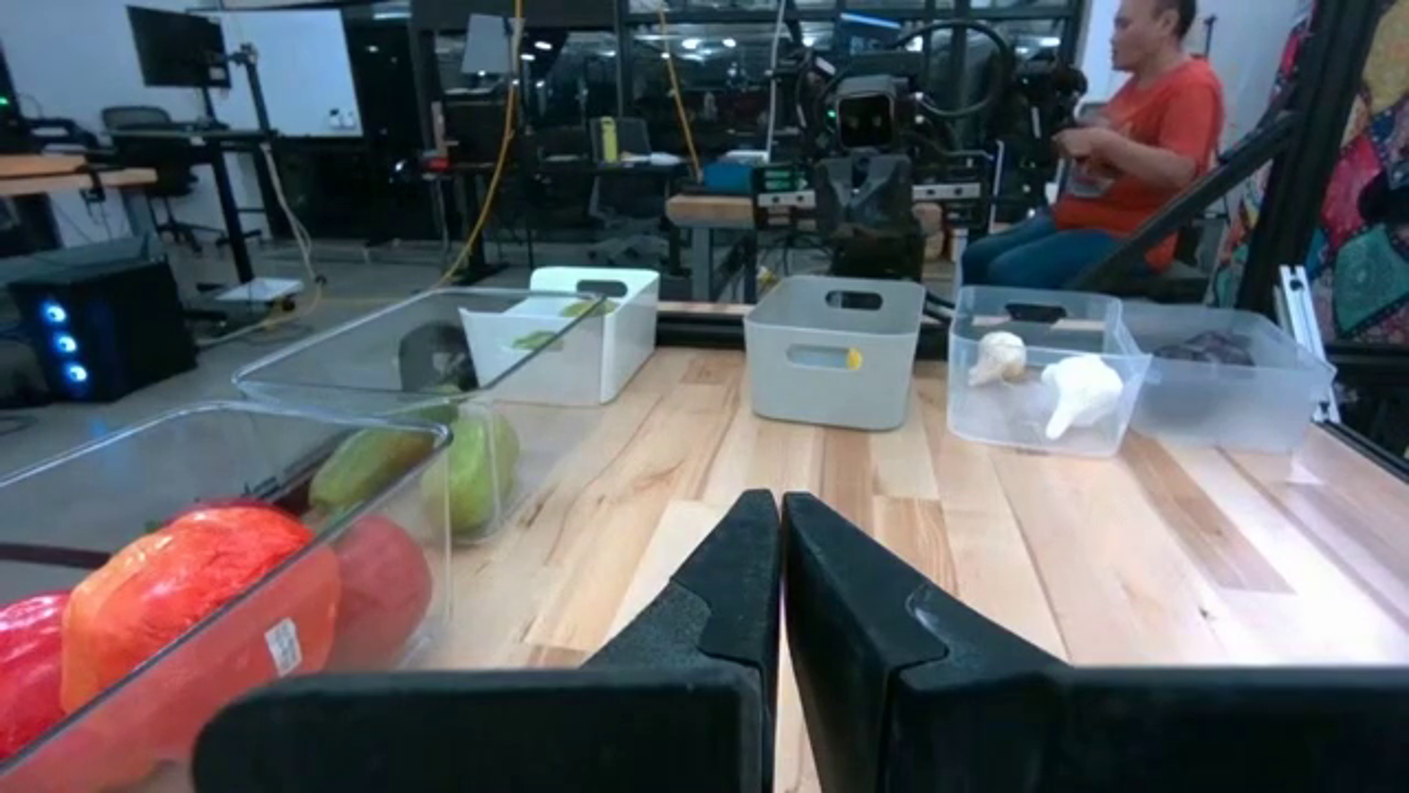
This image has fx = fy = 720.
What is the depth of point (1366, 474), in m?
0.500
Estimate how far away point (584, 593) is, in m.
0.380
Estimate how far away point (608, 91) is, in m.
3.542
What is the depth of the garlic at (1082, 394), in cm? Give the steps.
Real size ~ 5.0 cm
Opposite edges: (1080, 358), (1085, 426)
Size in the image = sqrt((1085 - 1080)**2 + (426 - 358)**2) = 68 px
Depth = focal length * real size / size in the image = 720 * 5.0 / 68 = 52.9 cm
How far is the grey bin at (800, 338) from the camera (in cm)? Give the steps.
Real size ~ 12.5 cm
Opposite edges: (747, 346), (912, 357)
Size in the image = sqrt((912 - 747)**2 + (357 - 346)**2) = 165 px
Depth = focal length * real size / size in the image = 720 * 12.5 / 165 = 54.5 cm
